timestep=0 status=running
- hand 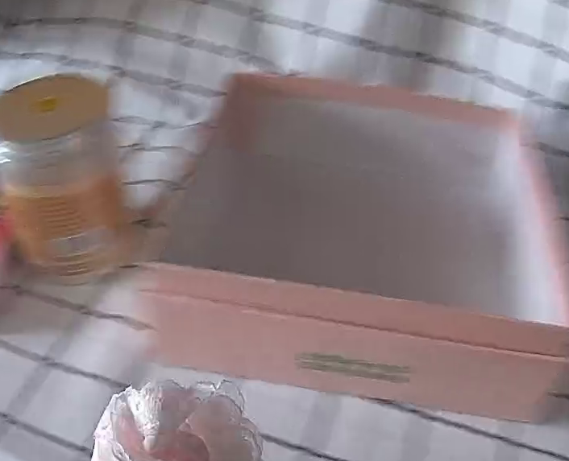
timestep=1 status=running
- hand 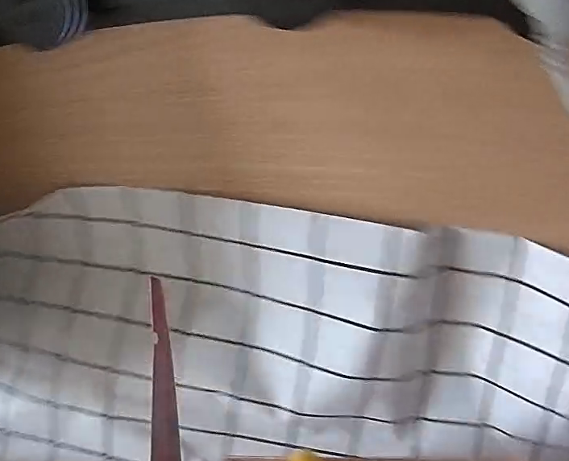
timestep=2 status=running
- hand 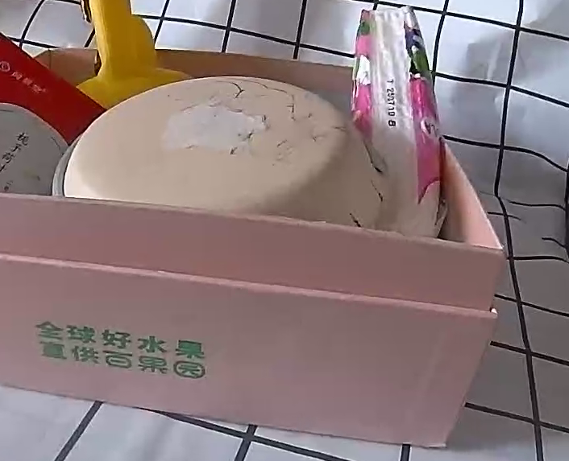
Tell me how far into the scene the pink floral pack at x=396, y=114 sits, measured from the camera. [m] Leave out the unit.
0.213
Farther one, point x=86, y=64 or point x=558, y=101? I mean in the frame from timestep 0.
point x=86, y=64
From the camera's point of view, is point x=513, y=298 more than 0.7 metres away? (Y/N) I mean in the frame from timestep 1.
N
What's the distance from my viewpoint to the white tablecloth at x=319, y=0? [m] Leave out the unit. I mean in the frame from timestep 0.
0.435
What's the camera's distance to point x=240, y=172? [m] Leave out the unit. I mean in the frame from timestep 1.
0.382
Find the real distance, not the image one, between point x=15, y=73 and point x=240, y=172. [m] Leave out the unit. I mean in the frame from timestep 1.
0.175
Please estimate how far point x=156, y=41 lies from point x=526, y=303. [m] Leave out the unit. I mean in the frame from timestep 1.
0.277
